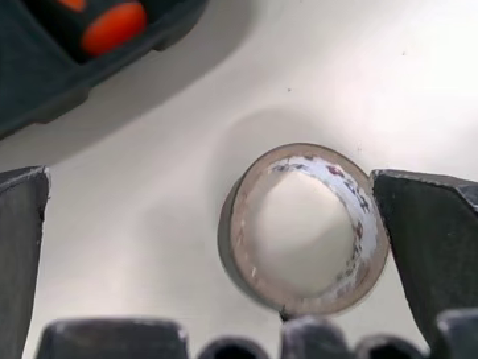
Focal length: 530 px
| the small tape roll at pixel (325, 165) camera distance (cm) | 16.4 |
| the small tape roll at pixel (325, 165) width (real) (cm) | 5.1 |
